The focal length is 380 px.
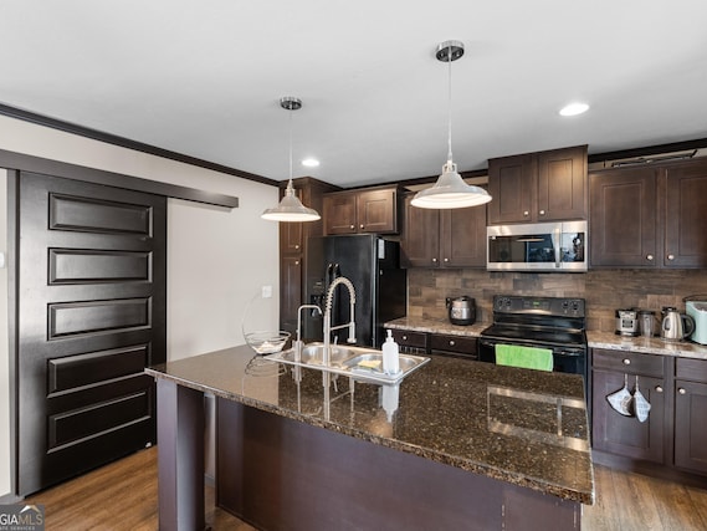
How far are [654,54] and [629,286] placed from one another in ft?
6.63

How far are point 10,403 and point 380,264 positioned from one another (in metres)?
2.77

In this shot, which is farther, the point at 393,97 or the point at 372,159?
the point at 372,159

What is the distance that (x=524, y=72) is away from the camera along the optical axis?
5.86 feet

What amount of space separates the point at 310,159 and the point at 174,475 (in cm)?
244

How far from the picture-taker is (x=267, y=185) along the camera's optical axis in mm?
4064

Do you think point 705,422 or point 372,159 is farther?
point 372,159

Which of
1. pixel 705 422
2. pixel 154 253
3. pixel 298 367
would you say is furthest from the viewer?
pixel 154 253

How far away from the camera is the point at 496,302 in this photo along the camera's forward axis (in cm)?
346

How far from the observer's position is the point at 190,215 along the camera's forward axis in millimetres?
3319

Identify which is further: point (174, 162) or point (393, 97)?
point (174, 162)

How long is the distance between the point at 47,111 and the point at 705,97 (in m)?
3.80

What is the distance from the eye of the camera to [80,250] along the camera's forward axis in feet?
8.61

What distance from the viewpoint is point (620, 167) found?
2763mm

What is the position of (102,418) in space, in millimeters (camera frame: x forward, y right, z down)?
(2739, -1795, 1095)

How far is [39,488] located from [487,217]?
12.3 feet

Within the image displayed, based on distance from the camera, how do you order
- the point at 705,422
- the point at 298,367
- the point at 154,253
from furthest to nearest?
the point at 154,253 → the point at 705,422 → the point at 298,367

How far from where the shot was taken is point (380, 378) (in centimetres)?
168

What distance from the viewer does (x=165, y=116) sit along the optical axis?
239cm

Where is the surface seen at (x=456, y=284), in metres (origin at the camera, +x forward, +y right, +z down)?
(3.78, 1.05, 0.19)

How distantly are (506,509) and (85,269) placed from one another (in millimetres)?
2867

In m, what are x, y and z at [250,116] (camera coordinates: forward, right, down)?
(2.36, -0.64, -0.93)

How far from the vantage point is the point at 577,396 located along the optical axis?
149 cm
